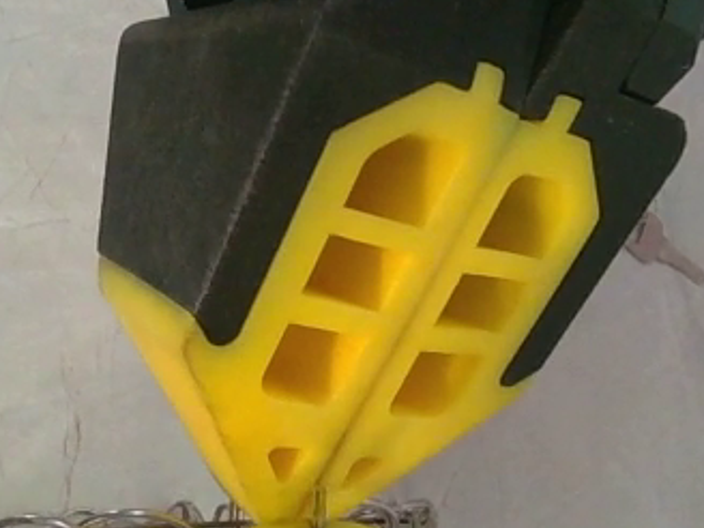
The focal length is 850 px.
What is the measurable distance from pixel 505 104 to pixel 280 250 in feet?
0.093

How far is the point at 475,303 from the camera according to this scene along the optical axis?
10.7cm

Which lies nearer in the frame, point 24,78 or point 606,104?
point 606,104

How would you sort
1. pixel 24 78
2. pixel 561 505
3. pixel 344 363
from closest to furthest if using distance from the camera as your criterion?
1. pixel 344 363
2. pixel 24 78
3. pixel 561 505

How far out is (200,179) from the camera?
0.285ft

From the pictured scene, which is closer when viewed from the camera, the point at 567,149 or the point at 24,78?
the point at 567,149

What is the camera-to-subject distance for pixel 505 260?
101 mm

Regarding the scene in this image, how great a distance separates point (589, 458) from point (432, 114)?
28.5cm

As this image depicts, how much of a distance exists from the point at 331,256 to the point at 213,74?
0.076 ft

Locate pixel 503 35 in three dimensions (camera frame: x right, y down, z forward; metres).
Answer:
(0.015, -0.023, 0.087)

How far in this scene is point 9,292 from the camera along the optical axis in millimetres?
248

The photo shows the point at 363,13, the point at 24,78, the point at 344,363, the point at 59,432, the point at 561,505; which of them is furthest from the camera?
the point at 561,505

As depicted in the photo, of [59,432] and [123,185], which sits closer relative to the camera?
[123,185]

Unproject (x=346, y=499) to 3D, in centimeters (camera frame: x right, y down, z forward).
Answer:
(-0.1, 3.1, 11.0)

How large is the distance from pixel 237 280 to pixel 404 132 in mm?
22

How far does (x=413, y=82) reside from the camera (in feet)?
0.268

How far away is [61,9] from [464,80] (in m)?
0.245

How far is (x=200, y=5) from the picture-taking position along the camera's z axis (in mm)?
121

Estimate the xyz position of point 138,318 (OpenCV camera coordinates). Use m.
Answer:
(-0.024, 0.006, 0.095)

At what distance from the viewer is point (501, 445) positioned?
32.0cm

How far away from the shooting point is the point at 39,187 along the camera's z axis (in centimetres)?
26.4

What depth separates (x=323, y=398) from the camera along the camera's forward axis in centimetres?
9.8

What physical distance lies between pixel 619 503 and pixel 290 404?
0.917ft
